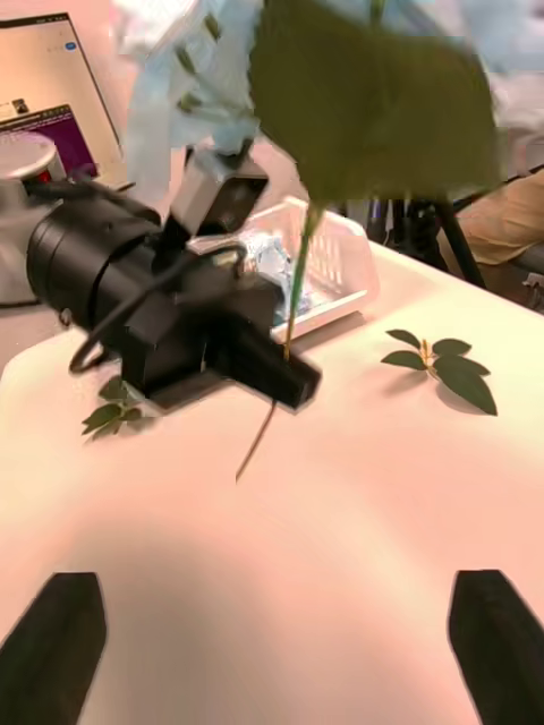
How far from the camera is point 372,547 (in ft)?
1.17

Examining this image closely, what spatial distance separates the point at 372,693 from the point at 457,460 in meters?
0.20

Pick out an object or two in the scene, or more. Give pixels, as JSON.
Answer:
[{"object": "monitor", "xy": [47, 79]}]

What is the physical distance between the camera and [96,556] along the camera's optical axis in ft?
1.39

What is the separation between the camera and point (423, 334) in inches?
22.13

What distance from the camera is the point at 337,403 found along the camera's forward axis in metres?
0.50

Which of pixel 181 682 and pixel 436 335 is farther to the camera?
pixel 436 335

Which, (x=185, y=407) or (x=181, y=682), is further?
(x=185, y=407)

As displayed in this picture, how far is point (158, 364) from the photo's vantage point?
0.23 meters

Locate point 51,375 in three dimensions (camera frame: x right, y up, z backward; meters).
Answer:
(-0.363, -0.019, -0.750)

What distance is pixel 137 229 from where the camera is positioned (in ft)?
0.86

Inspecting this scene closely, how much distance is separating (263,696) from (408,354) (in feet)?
1.18

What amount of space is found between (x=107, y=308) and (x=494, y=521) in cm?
32.3

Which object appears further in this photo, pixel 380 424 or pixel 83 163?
pixel 83 163

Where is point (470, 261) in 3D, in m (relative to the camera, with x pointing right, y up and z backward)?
(0.518, 0.261, -1.121)

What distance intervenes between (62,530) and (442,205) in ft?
3.33

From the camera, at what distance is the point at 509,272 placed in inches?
55.25

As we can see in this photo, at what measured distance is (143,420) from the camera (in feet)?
1.89
